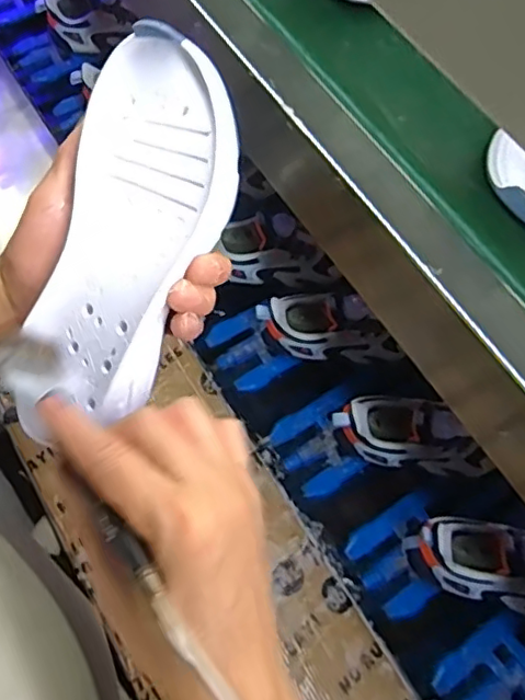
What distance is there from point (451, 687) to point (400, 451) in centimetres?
23.5

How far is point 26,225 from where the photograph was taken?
328 mm

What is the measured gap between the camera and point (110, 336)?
327mm

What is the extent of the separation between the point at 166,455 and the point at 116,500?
0.098 feet

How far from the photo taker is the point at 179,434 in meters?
0.29

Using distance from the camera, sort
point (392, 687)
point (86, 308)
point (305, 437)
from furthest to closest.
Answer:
point (305, 437) > point (392, 687) > point (86, 308)

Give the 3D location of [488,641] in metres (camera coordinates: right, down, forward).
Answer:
(0.217, 0.293, 0.785)

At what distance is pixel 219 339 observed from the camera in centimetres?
80.1

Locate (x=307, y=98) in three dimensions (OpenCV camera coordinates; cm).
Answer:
(2.9, -18.1, 43.0)

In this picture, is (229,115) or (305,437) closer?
(229,115)

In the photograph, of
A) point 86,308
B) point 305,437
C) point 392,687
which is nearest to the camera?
point 86,308

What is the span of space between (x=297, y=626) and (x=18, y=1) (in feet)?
3.11

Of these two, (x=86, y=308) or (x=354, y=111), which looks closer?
(x=86, y=308)

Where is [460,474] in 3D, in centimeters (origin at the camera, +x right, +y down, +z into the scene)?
(20.8, 12.9, 80.9)

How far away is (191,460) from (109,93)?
193 millimetres

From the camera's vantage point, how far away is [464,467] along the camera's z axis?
80.8 cm

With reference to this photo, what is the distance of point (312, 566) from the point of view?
2.351 feet

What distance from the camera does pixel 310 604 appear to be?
27.71 inches

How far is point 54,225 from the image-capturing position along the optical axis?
32.6cm

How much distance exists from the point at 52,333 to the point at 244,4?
11.76 inches

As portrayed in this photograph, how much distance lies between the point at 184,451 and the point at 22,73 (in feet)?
2.65

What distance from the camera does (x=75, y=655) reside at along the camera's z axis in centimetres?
38.2

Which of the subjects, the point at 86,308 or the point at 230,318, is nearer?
the point at 86,308
